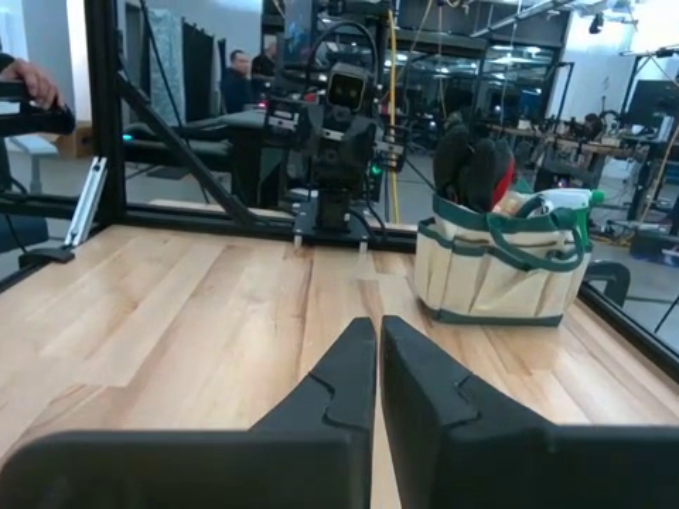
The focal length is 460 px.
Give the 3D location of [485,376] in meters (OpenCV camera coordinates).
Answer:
(0.141, 0.119, 0.443)

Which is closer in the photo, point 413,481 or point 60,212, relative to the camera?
point 413,481

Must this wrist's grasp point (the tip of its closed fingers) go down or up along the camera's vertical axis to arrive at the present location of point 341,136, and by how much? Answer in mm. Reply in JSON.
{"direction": "up", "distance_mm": 165}

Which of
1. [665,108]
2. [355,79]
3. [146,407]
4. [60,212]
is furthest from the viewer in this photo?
[665,108]

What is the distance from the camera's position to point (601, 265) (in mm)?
676

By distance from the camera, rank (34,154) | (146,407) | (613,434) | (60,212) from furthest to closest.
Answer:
1. (34,154)
2. (60,212)
3. (146,407)
4. (613,434)

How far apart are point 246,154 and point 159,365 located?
89.5 centimetres

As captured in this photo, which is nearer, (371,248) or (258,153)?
(371,248)

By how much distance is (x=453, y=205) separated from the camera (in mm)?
489

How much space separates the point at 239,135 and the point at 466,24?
480.1 cm

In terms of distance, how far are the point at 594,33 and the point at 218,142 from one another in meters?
5.14

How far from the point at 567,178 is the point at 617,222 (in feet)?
3.24

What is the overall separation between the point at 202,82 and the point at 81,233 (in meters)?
5.43

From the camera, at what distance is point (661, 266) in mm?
3797

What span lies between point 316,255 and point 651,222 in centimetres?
477.8

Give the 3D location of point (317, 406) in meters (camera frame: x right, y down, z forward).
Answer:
(-0.003, 0.021, 0.063)

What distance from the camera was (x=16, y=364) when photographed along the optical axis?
379 mm

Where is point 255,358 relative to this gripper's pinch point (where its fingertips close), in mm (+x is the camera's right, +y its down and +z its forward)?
(-89, 79, 321)

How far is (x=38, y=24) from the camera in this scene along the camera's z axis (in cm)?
472.6

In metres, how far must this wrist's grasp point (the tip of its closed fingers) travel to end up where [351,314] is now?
0.43

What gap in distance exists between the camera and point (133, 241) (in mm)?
689

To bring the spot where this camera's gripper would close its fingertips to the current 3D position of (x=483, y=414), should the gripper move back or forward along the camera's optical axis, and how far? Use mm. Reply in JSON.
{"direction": "back", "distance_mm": 48}

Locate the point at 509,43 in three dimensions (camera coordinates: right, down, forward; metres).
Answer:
(1.880, -2.337, 5.062)

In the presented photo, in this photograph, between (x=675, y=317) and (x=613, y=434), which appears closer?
(x=613, y=434)

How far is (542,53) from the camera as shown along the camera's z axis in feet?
16.61

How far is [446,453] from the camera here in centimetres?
6.1

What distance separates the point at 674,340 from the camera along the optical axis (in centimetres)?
255.1
